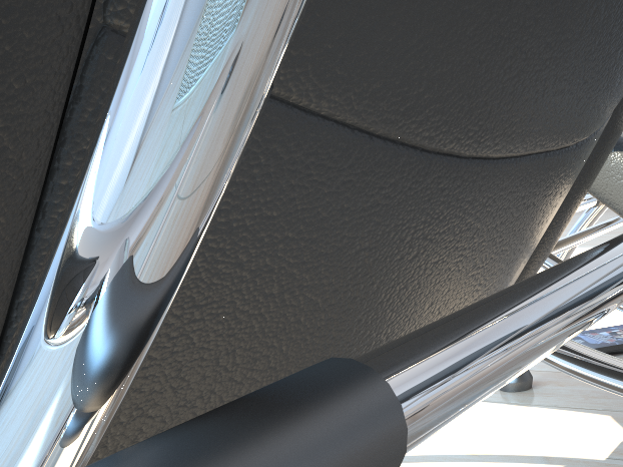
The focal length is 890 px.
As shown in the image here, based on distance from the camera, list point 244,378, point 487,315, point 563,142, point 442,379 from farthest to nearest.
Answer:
point 563,142, point 244,378, point 487,315, point 442,379

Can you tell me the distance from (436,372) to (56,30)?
128mm

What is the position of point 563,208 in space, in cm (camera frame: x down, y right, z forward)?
(-2, 21, 72)

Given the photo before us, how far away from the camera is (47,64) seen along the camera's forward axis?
0.23m

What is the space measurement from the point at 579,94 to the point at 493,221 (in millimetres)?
75

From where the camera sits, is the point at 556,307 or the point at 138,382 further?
the point at 138,382

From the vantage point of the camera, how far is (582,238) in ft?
4.12

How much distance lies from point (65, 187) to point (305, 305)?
127mm

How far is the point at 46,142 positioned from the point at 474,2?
16cm

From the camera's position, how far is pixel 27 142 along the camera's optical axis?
242mm

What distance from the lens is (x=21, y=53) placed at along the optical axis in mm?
223

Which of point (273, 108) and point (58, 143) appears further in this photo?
point (273, 108)

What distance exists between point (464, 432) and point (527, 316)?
1.50 meters

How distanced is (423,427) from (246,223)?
0.13 meters

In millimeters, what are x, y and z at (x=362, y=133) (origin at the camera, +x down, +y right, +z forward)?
(-37, 19, 326)

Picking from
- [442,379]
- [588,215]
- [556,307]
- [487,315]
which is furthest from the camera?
[588,215]

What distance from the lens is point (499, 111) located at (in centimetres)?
37

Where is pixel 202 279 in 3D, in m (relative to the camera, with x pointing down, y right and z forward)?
(0.02, -0.04, 0.32)

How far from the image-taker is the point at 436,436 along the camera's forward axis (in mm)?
1695

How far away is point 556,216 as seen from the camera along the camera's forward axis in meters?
0.72

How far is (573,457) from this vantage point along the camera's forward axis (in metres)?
1.50

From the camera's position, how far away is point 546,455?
153 cm

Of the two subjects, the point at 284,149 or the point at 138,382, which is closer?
the point at 284,149
